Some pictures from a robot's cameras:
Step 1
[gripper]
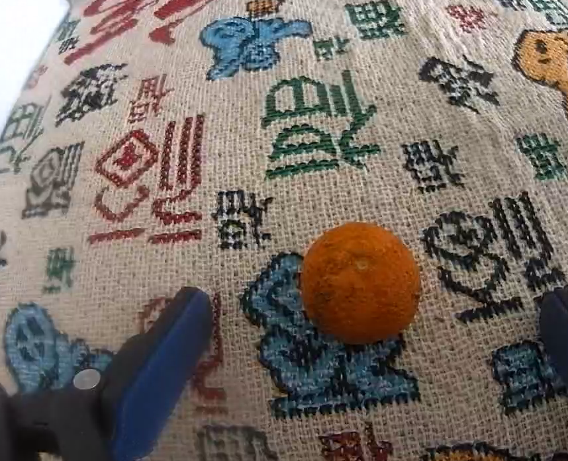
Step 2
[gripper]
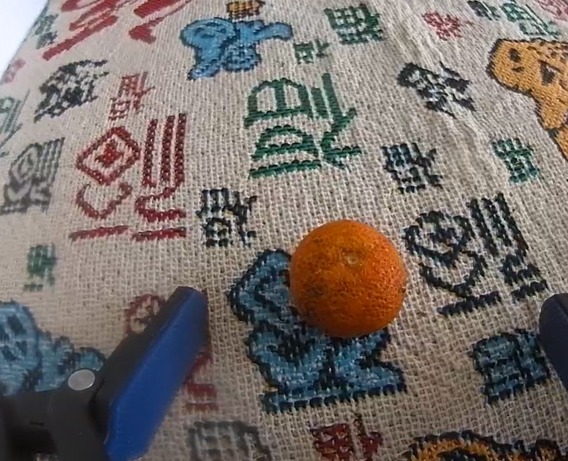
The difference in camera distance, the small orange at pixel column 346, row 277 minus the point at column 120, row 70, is -9 centimeters.
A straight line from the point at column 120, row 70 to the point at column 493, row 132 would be 18 centimeters long.
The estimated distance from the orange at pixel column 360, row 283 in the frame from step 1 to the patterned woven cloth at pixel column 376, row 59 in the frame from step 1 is 12 centimeters.
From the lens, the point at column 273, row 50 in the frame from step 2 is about 19 centimeters away.
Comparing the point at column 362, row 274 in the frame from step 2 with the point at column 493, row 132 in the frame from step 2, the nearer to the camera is the point at column 362, row 274 in the frame from step 2.
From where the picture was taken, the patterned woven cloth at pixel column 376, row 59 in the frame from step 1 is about 17 centimeters away.
